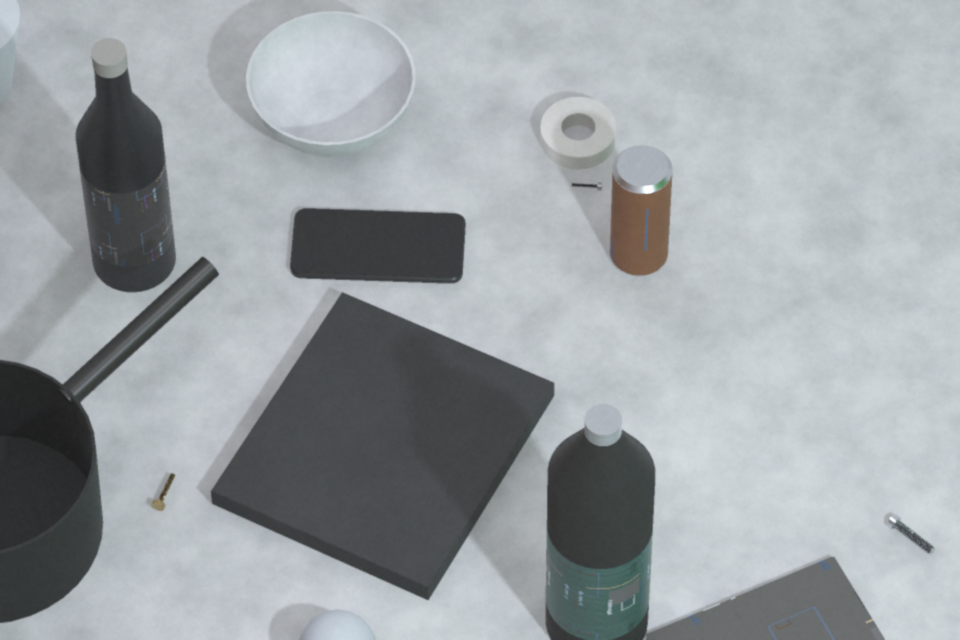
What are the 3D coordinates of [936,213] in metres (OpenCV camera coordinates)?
(0.417, -0.097, 3.890)

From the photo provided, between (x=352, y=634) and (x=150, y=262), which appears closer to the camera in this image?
(x=352, y=634)

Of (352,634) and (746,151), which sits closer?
(352,634)

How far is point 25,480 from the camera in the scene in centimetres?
372.5

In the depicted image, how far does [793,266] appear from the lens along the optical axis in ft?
12.653

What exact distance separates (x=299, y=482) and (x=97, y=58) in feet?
1.342

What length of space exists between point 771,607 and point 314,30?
2.389 ft

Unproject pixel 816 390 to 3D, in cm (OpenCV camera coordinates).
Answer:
(29.9, 6.3, 377.9)

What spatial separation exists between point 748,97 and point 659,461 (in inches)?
16.30

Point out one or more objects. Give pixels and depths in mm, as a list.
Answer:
- bolt (159, 501): 3702 mm
- bottle (599, 532): 3446 mm

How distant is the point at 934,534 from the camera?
3.693 meters

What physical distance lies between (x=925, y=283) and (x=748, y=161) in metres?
0.208

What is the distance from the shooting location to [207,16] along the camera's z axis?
402.6 cm

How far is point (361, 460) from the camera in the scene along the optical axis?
12.182ft

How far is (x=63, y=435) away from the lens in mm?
3711

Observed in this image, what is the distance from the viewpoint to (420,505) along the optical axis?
3.686m

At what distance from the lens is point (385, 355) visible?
3.776 metres
